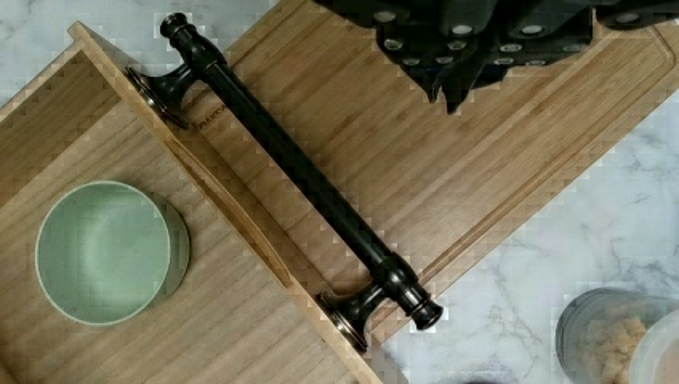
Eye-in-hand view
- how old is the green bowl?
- Can't tell the bowl's age from the photo.
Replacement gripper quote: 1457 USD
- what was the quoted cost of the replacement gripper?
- The replacement gripper was quoted at 1457 USD.
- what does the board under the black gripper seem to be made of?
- Wood, maybe bamboo
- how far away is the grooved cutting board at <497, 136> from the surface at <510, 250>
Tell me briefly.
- About 102 millimeters, straight-line.
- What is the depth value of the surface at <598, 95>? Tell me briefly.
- Looks like 438 millimeters.
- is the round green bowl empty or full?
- Looks empty
